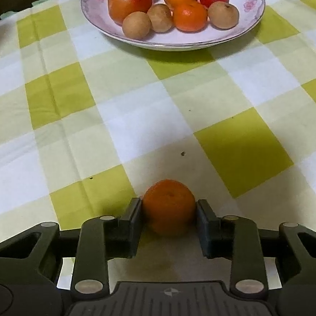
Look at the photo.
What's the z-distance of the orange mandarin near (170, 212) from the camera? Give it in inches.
6

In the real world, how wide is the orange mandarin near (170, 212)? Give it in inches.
1

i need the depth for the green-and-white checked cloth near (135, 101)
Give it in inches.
8

